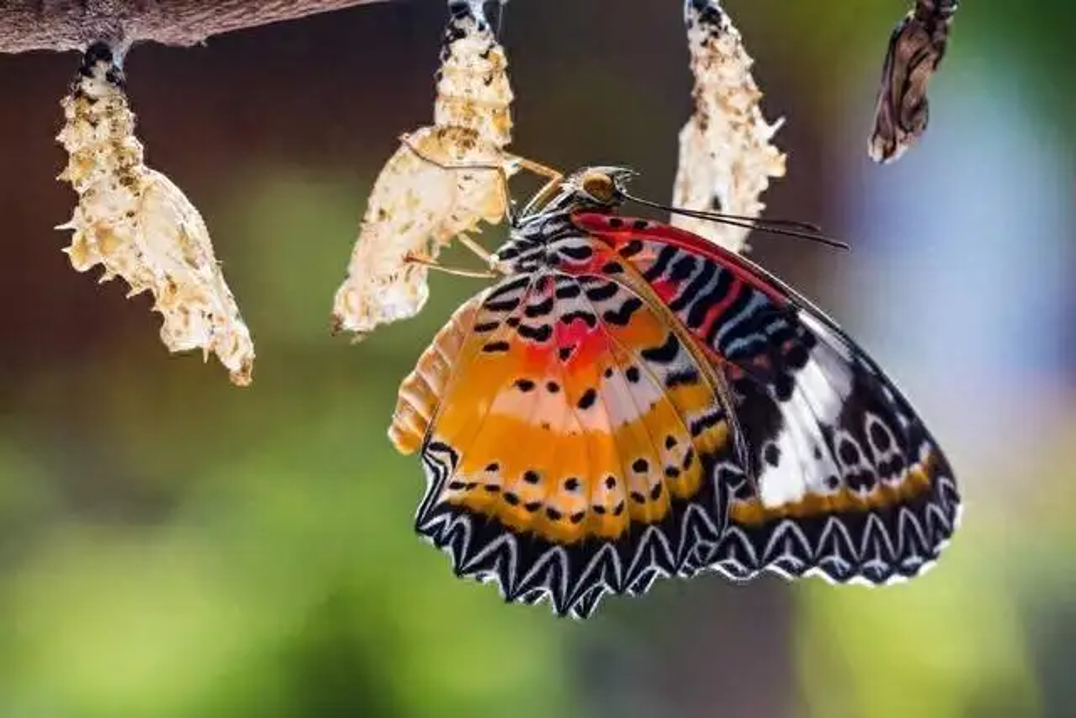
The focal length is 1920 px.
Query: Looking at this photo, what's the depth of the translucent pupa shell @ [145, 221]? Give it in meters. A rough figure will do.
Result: 0.17 meters.
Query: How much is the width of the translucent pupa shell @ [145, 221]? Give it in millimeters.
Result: 12 millimeters.
